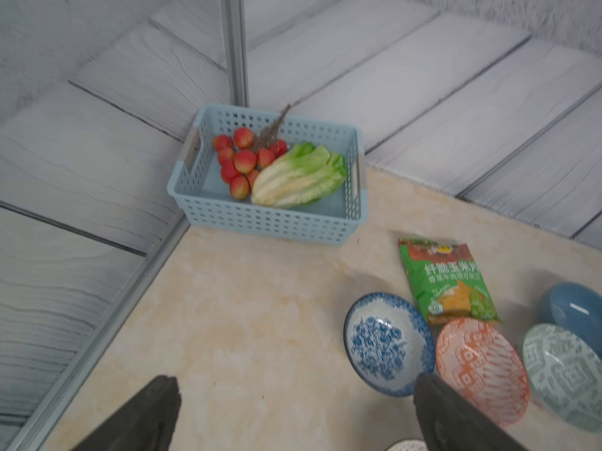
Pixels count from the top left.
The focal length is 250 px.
The distance between the lens and the orange patterned bowl seen at (480, 371) is 35.7 cm.
distance from the surface at (374, 341) to the orange patterned bowl seen at (480, 371) is roughly 14.5 cm
The real-world distance between the surface at (66, 64) and the surface at (569, 288) is approximately 74.6 cm.
The surface at (66, 64) is at a depth of 26.3 cm.
